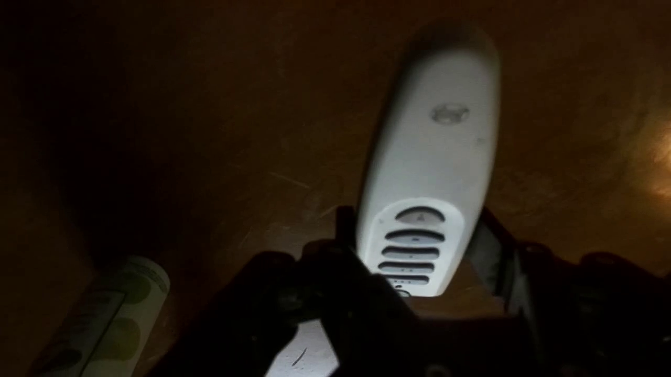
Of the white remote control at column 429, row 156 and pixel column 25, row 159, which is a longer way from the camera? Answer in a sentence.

Seen from the camera, of the white remote control at column 429, row 156 and pixel column 25, row 159 the further one is pixel column 25, row 159.

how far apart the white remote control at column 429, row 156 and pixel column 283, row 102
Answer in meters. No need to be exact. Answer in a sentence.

The straight-line distance between the white remote control at column 429, row 156 and pixel column 283, row 102 is 0.15 meters.

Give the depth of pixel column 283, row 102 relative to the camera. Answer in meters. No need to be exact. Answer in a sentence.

The range from the camera to pixel column 283, row 102 is 0.25 meters.

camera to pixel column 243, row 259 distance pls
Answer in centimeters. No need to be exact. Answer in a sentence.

The range from the camera to pixel column 243, row 259 is 31 centimeters.

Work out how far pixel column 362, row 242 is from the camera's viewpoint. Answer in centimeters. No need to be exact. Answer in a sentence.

Pixel column 362, row 242 lies at roughly 15 centimeters from the camera.

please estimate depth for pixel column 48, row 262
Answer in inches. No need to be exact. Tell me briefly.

Pixel column 48, row 262 is at a depth of 12 inches.

